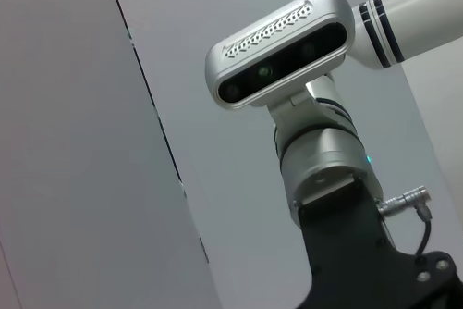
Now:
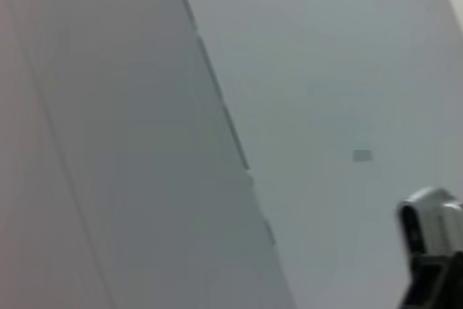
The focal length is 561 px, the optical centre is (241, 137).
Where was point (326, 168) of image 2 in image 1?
[251, 185]
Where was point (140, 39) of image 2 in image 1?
[55, 49]
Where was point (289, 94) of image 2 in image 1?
[214, 109]
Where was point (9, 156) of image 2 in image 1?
out of view
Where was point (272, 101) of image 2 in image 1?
[196, 116]
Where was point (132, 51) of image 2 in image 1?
[46, 62]
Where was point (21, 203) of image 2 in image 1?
out of view
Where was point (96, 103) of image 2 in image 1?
[4, 118]
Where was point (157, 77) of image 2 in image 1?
[74, 90]
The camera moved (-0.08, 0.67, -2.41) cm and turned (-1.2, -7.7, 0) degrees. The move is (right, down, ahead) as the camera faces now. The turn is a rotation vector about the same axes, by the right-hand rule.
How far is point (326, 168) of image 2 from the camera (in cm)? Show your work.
Match in image 1: (251, 185)
Lens distortion: small
Corrected for the turn = (251, 185) rotated by (1.2, 7.7, 0) degrees = (327, 174)
Parallax in y = 174 - 168 = 6 px, too small to triangulate
Estimated depth ≈ 93.3 cm
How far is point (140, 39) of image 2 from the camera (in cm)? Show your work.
Match in image 1: (55, 49)
Lens distortion: small
Corrected for the turn = (55, 49) rotated by (1.2, 7.7, 0) degrees = (135, 40)
Parallax in x = 135 - 140 = -5 px, too small to triangulate
Estimated depth ≈ 82.5 cm
